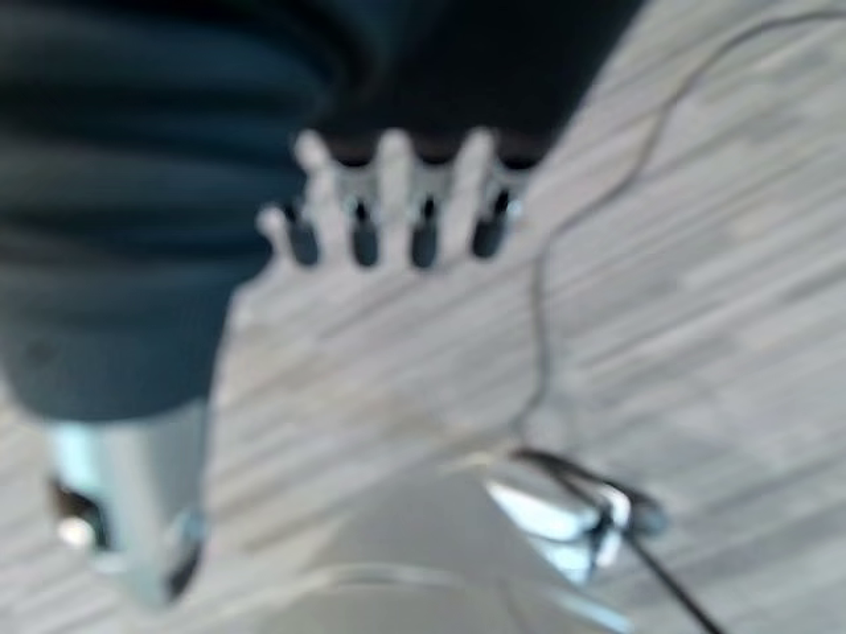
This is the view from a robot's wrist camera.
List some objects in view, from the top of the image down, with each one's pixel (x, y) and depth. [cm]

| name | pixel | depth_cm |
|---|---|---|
| shiny silver metal part | [499, 178] | 12.9 |
| shiny silver metal part | [432, 182] | 14.0 |
| shiny silver metal part | [356, 186] | 14.4 |
| shiny silver metal part | [128, 493] | 12.1 |

